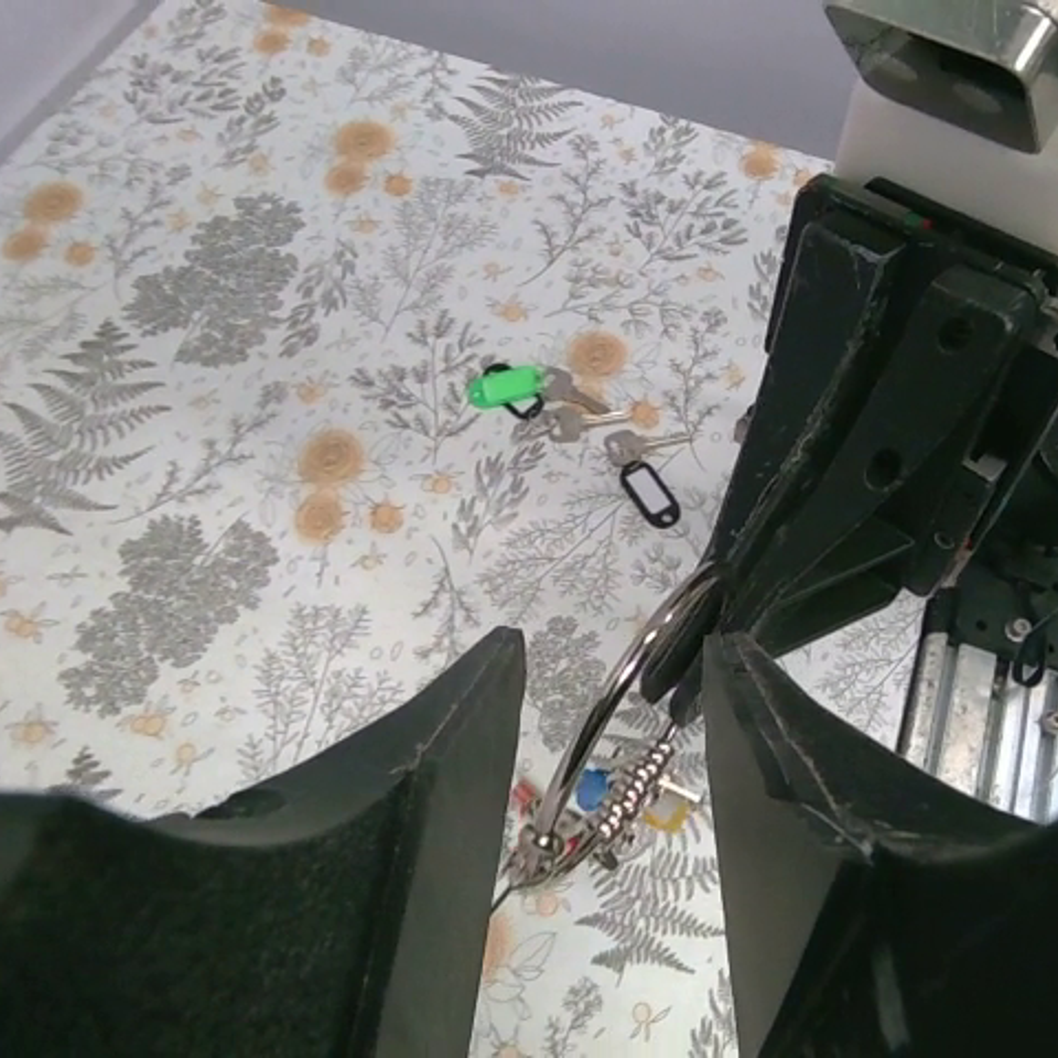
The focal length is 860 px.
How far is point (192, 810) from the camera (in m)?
0.430
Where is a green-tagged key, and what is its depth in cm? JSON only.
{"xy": [519, 384], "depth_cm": 54.6}
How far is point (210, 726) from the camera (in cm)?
44.8
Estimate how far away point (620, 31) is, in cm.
67.6
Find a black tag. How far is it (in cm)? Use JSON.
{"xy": [660, 508], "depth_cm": 51.8}
